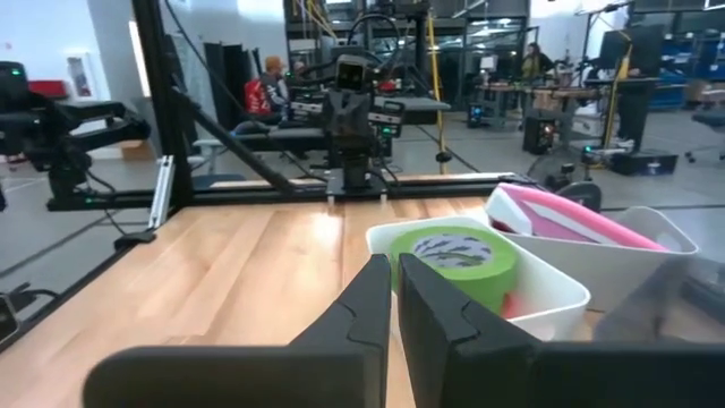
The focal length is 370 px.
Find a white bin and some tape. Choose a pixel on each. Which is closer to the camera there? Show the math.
White bin: at (552, 296), depth ≈ 31.2 cm
Tape: at (467, 254), depth ≈ 35.6 cm
Depths: 31.2 < 35.6
Closer to the camera: white bin
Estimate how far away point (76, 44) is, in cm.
390.8
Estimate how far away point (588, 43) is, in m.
3.946
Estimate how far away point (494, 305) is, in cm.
32.4
